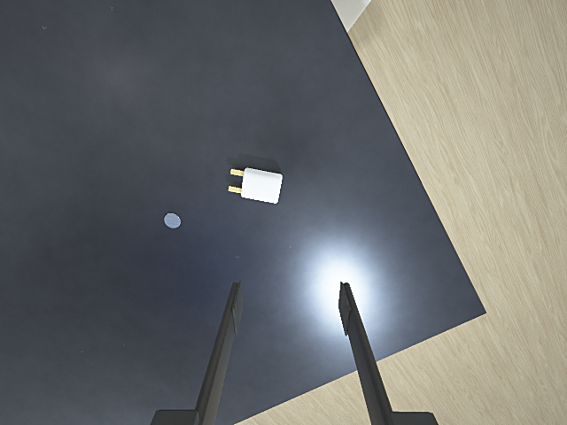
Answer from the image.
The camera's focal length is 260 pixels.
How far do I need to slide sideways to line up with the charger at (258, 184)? 1.5 inches to the left
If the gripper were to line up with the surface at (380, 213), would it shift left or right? right
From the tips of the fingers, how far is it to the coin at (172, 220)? 9.6 inches
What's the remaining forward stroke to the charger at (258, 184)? 6.6 inches
